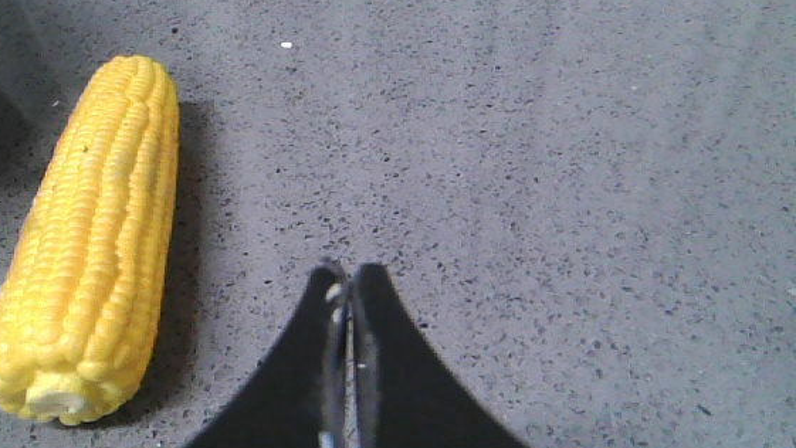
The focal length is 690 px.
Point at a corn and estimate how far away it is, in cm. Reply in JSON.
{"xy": [88, 240], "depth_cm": 22.1}
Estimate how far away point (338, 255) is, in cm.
26.9
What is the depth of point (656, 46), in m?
0.36
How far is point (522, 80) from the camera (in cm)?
34.5
